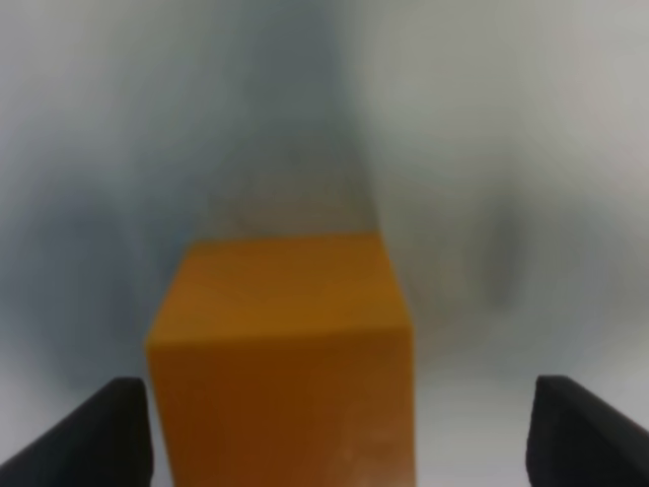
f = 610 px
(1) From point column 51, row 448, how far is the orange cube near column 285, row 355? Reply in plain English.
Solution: Best guess: 1.5 in.
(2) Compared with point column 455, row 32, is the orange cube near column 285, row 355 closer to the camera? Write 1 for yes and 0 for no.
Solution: 1
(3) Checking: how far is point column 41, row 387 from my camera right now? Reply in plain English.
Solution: Somewhere near 6.1 in.
